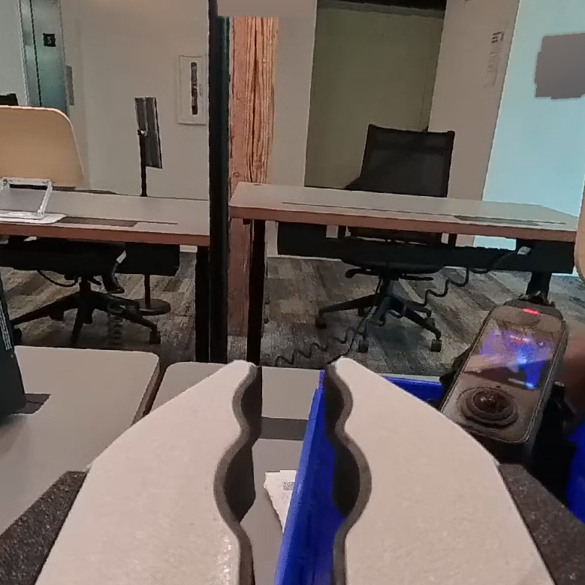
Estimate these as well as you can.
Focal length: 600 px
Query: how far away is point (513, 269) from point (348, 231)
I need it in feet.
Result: It's about 1.7 feet.
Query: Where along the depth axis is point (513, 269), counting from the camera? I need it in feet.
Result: Its depth is about 6.3 feet.
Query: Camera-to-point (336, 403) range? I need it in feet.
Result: The camera is 0.4 feet from point (336, 403).
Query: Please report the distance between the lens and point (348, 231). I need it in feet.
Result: About 6.4 feet from the camera.
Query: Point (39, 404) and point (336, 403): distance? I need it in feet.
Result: Somewhere around 1.8 feet.
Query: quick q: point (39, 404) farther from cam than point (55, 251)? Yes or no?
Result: no
